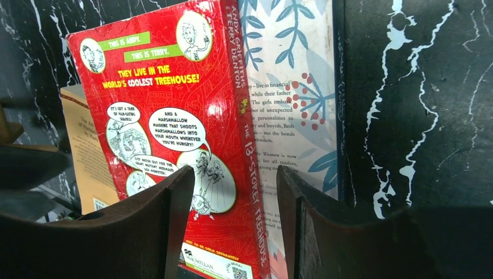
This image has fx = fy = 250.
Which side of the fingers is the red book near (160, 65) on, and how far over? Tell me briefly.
About 4.2 cm left, I think.
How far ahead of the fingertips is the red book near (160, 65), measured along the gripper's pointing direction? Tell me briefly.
Approx. 4.5 cm.
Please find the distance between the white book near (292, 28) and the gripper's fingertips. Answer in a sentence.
Distance is 8.3 cm.
